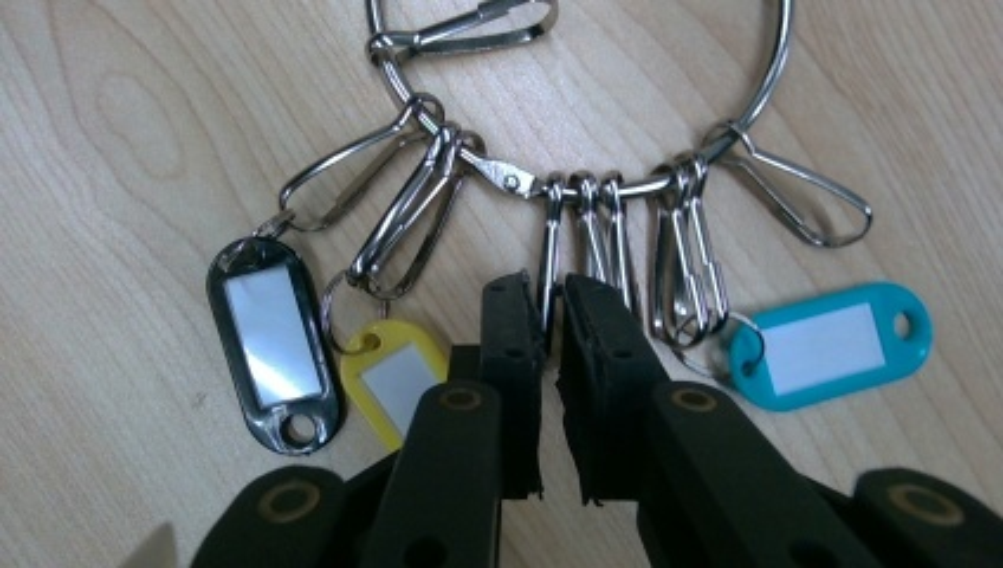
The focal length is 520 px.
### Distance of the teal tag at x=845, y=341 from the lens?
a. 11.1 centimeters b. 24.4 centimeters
a

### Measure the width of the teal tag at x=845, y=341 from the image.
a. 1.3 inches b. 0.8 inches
b

